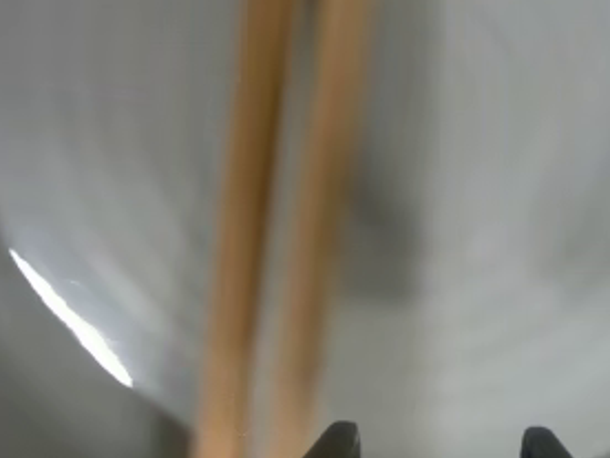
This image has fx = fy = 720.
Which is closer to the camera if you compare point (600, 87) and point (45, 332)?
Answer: point (600, 87)
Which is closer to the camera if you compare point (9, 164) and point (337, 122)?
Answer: point (337, 122)
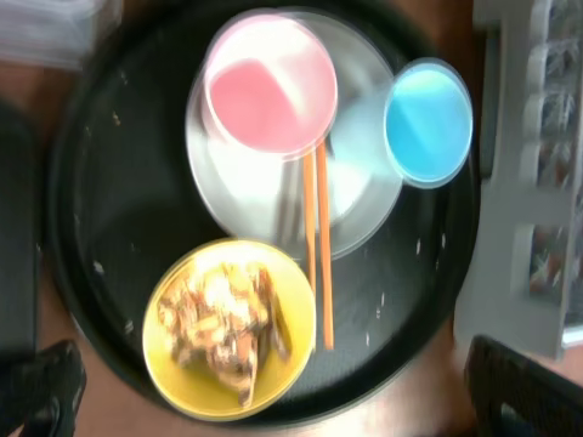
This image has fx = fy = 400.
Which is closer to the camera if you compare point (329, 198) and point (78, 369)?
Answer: point (78, 369)
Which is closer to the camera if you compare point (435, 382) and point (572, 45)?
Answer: point (572, 45)
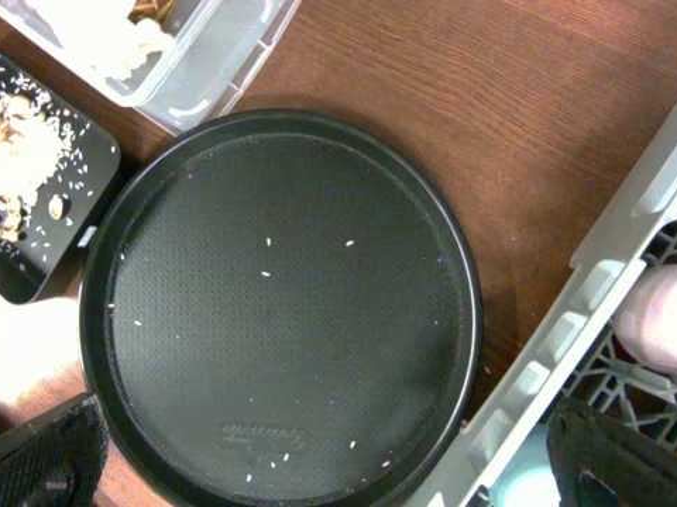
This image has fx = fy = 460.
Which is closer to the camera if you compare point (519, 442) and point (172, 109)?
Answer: point (519, 442)
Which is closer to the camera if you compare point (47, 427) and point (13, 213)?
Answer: point (47, 427)
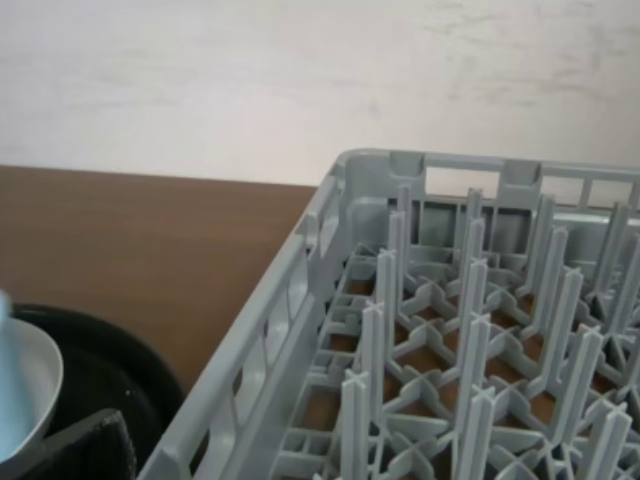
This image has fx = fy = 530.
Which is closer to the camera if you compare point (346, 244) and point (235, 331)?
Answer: point (235, 331)
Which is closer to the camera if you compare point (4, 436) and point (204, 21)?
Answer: point (4, 436)
